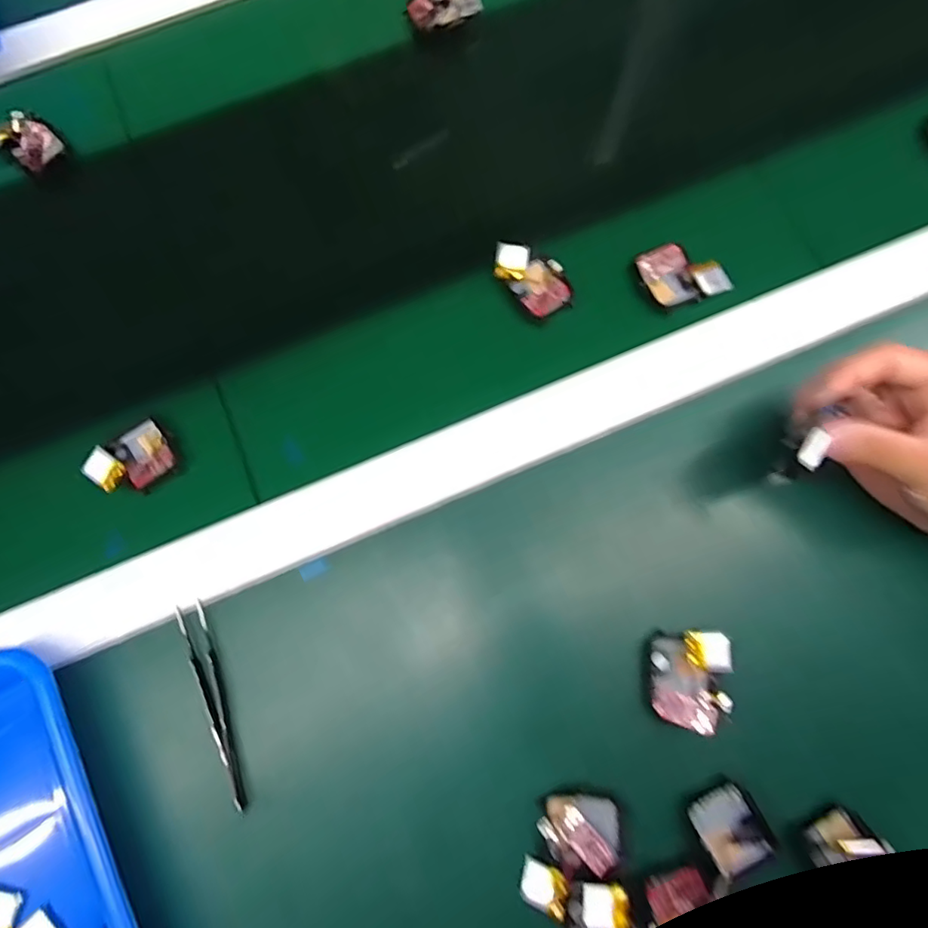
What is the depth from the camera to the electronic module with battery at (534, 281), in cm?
36.3
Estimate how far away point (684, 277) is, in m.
0.36
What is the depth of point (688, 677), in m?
0.30
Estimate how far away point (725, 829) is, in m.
0.29
